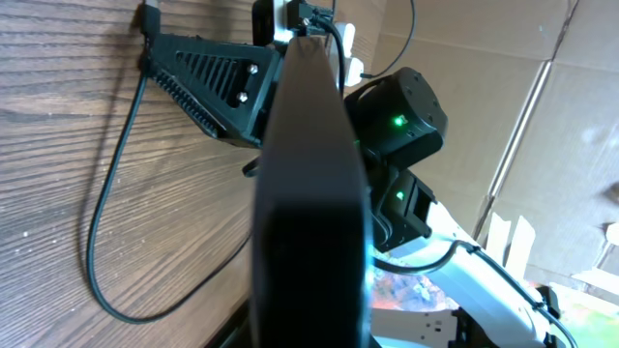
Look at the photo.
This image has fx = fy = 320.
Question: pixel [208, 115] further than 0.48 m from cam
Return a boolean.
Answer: false

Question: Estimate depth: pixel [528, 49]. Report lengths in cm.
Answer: 80.0 cm

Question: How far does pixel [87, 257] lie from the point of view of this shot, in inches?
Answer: 9.1 in

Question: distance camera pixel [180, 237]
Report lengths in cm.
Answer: 33.1 cm

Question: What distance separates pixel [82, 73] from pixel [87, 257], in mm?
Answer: 132 mm

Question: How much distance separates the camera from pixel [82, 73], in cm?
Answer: 19.3 cm

